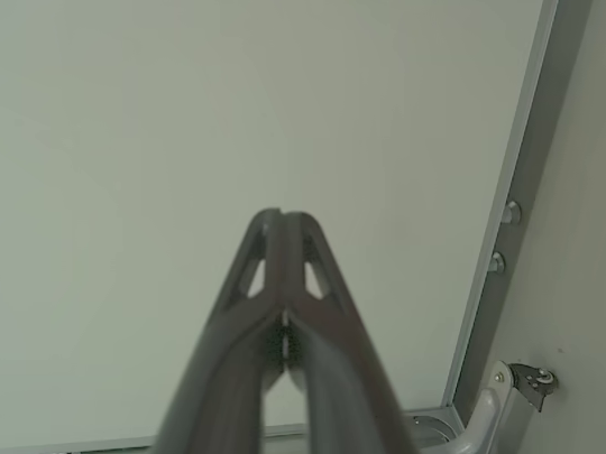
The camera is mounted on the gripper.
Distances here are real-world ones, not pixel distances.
- the spot at pixel 168,210 ↔ the spot at pixel 582,435 distance: 63.2 centimetres
- distance camera to the spot at pixel 182,242: 75.7 centimetres
- distance from camera to the spot at pixel 168,210: 72.5 centimetres
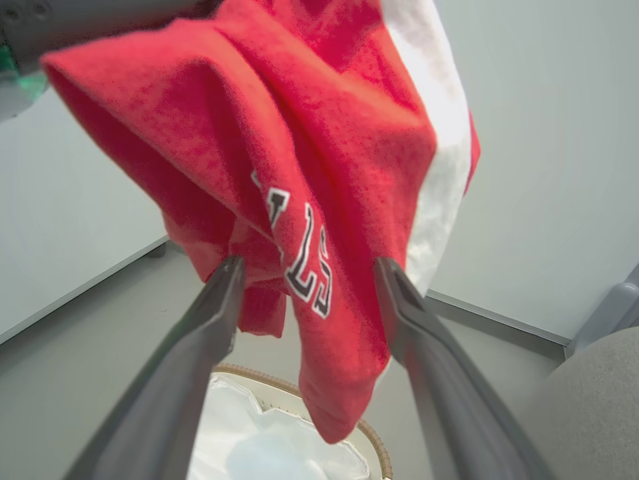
- the spot at pixel 351,169 ↔ the spot at pixel 160,312 distance: 73.7 centimetres
- distance camera to the spot at pixel 17,93: 7.0 centimetres
- distance from camera to the spot at pixel 104,397: 54.1 centimetres
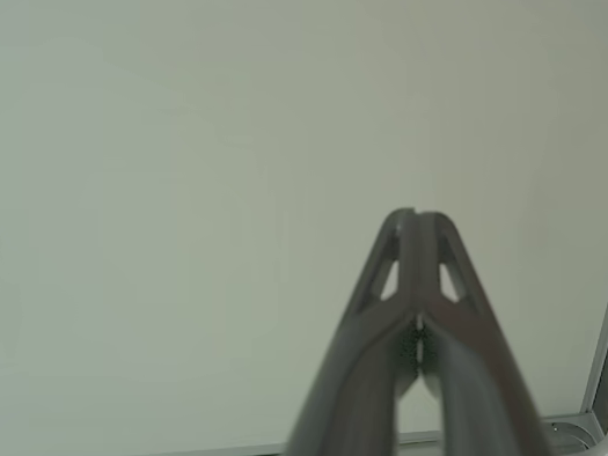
- the spot at pixel 342,200 ↔ the spot at pixel 68,71 distance: 34.4 centimetres
- distance camera to the spot at pixel 156,118: 68.1 centimetres
- distance from camera to the spot at pixel 342,200: 73.8 centimetres
